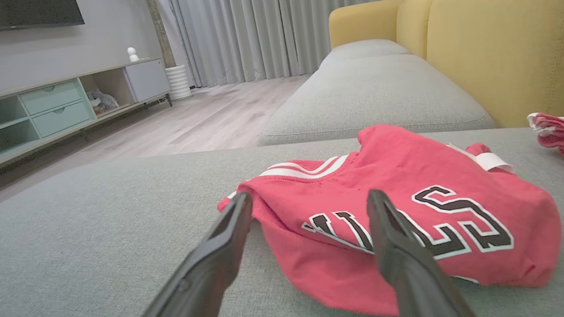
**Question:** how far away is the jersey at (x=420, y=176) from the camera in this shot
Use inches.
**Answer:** About 8.3 in from the camera.

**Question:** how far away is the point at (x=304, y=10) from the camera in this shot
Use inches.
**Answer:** About 136.7 in from the camera.

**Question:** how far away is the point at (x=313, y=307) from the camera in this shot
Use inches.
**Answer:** About 7.6 in from the camera.

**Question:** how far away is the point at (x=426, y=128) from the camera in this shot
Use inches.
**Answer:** About 23.3 in from the camera.

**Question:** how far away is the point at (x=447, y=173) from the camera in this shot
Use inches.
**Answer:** About 7.9 in from the camera.

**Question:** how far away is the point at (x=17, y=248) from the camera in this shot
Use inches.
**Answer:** About 13.4 in from the camera.

